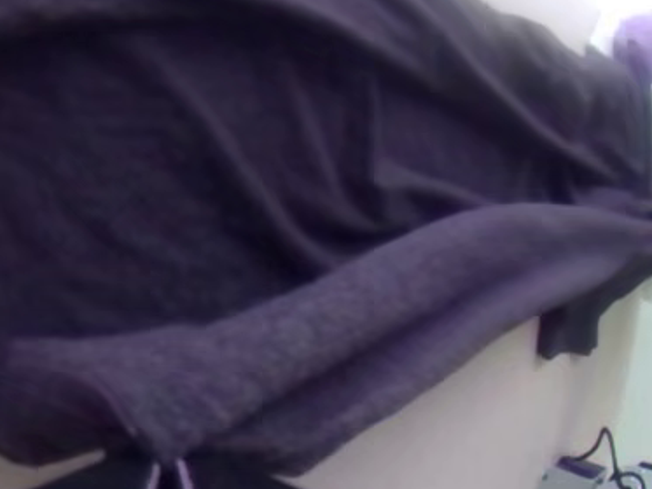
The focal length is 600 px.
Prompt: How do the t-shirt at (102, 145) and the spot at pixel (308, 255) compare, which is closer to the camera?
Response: The t-shirt at (102, 145)

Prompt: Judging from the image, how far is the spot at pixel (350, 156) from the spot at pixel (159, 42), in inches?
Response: 4.7 in

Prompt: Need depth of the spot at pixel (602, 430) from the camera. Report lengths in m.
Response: 0.758 m

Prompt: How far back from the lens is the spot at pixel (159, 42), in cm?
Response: 22.7 cm

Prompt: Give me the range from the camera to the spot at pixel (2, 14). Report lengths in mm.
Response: 175 mm

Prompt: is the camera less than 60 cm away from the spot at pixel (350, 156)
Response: Yep

